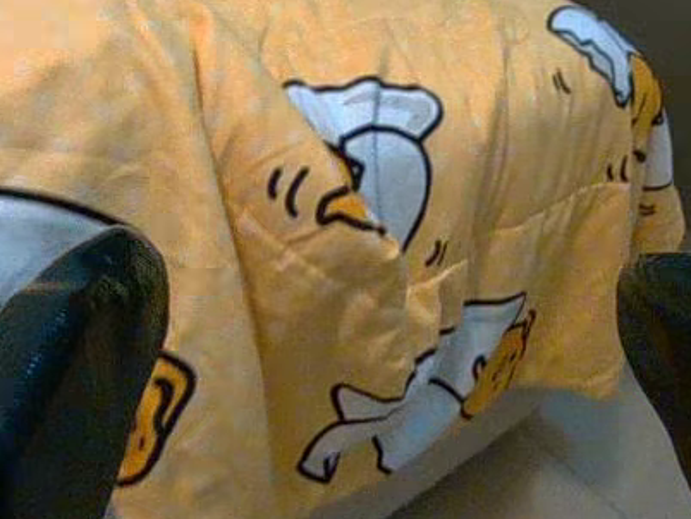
Looking at the spot at pixel (x=274, y=268) and the spot at pixel (x=296, y=408), what sits nearer the lens is the spot at pixel (x=274, y=268).
As for the spot at pixel (x=112, y=217) and the spot at pixel (x=311, y=329), the farther away is the spot at pixel (x=311, y=329).
The spot at pixel (x=403, y=301) sits 46.9 centimeters from the camera.
Measured from the camera, the spot at pixel (x=322, y=30) is 54.7 centimeters away.
Relative to the camera, the spot at pixel (x=561, y=478) sits at a depth of 96.1 centimeters.
